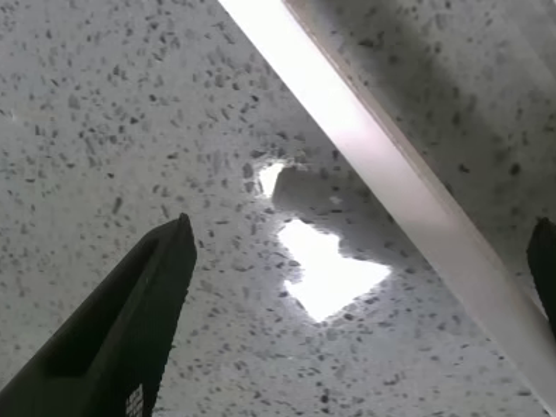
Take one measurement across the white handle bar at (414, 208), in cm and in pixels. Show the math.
True size ≈ 1.4 cm
Opposite edges: (397, 223), (443, 186)
Apparent size = √((443 − 397)² + (223 − 186)²) = 59 px
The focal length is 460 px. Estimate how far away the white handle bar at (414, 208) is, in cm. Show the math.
Distance = focal length × true size ÷ apparent size = 460 × 1.4 ÷ 59 = 10.9 cm
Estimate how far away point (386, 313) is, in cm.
15.7
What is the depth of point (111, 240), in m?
0.177
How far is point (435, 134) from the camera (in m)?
0.134
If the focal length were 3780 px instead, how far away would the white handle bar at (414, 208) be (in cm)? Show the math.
Distance = focal length × true size ÷ apparent size = 3780 × 1.4 ÷ 59 = 89.7 cm
